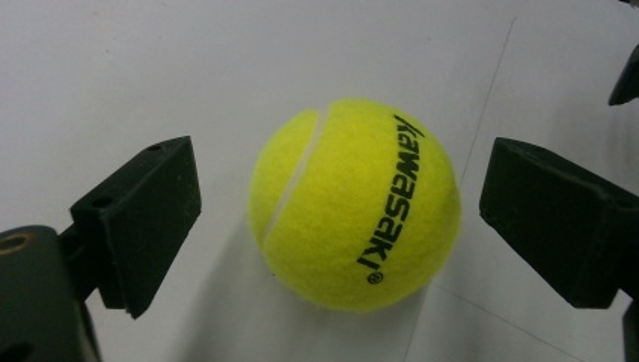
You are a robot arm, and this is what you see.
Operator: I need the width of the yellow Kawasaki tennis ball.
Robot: 5.9 cm
